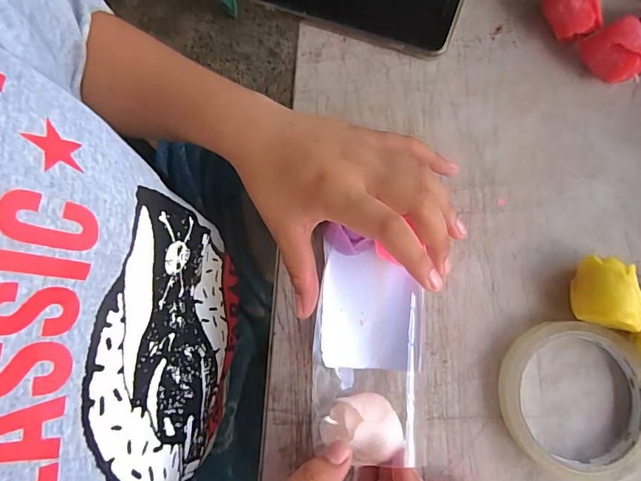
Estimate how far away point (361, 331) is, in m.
0.238
